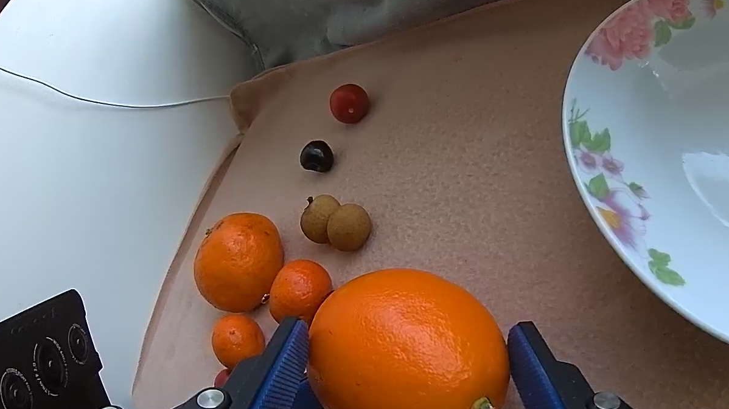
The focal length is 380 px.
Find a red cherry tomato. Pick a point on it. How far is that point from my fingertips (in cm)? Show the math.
Where the fingertips would meet: pixel (407, 333), depth ≈ 12.9 cm
Red cherry tomato: pixel (348, 99), depth ≈ 27.0 cm
Forward = object depth − fingertip depth = 27.0 − 12.9 = 14.1 cm
Right of the fingertips ≈ -4.3 cm
Down from the fingertips ≈ -13.5 cm
Straight-line distance = √(forward² + right² + down²) = √(14.1² + (-4.3)² + (-13.5)²) = 20.0 cm
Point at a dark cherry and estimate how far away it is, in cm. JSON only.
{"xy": [315, 157], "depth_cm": 26.8}
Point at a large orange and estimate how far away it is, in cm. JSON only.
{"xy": [241, 256], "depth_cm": 22.6}
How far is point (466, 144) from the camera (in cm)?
19.9
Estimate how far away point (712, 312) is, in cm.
7.6
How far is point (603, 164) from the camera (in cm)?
12.0
